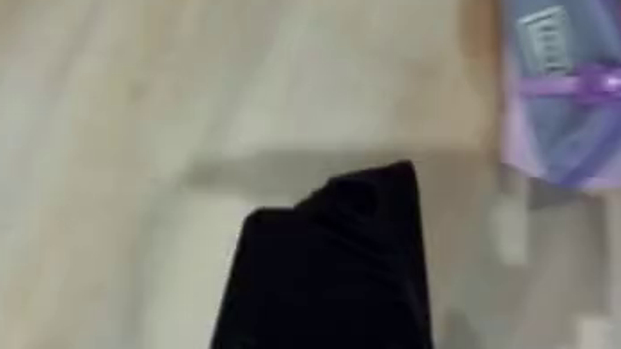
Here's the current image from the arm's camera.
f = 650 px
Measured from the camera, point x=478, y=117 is 353 mm away.
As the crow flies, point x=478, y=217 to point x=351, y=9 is 136 mm.
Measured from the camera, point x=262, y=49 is 365 mm away.
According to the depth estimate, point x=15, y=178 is 372 mm from the camera.
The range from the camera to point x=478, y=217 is 349 mm.
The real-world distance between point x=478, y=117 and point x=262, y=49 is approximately 127 mm.
